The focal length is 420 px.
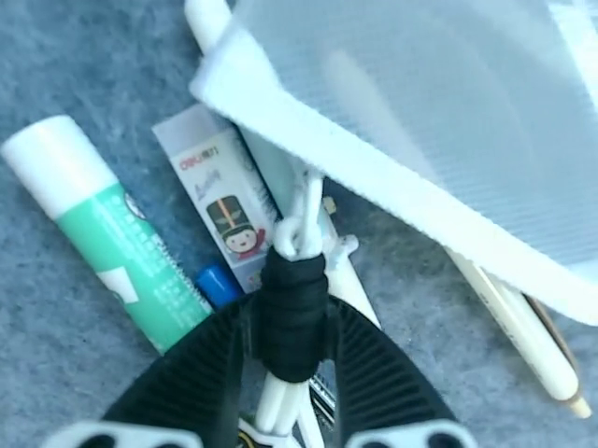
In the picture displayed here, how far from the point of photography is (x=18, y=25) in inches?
4.34

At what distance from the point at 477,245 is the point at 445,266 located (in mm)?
37

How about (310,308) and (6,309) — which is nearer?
(310,308)

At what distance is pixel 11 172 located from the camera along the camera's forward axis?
0.121 metres

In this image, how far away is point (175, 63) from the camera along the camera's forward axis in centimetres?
11.3

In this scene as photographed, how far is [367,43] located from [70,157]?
0.081 m

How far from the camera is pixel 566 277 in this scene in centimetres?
9.6

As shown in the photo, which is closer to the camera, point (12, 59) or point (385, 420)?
point (385, 420)

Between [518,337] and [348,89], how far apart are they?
0.088 meters

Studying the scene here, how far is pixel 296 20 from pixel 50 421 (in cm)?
15.3

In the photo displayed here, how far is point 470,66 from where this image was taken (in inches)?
4.41

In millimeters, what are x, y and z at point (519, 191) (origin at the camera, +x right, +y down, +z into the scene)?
(60, -9, 121)

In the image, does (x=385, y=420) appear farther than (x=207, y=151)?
No

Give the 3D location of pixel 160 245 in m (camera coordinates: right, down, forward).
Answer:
(-0.042, 0.006, 0.117)

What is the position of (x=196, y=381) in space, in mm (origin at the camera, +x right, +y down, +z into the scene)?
(-24, 33, 89)

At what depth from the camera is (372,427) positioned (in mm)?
78

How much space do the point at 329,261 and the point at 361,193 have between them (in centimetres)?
3.4

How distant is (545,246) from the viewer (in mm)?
125

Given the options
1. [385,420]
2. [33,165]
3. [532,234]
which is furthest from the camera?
[532,234]

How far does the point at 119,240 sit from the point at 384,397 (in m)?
0.076

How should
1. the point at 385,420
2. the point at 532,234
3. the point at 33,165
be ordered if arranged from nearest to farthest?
the point at 385,420 < the point at 33,165 < the point at 532,234

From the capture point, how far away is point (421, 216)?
0.090m

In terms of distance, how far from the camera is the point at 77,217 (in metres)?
0.106
